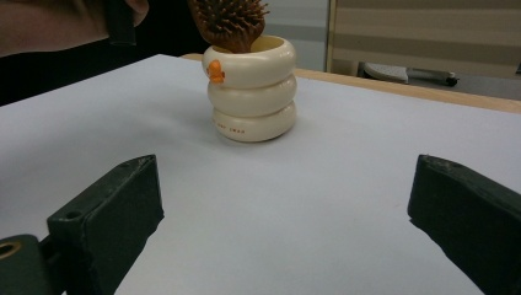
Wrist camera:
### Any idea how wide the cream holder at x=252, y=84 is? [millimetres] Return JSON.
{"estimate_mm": 97}

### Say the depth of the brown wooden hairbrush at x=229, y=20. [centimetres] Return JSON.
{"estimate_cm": 28.0}

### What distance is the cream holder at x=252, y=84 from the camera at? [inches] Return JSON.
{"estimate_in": 10.4}

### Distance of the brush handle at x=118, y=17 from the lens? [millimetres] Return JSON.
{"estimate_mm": 267}

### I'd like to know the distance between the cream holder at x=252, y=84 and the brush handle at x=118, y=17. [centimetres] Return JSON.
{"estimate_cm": 15.1}

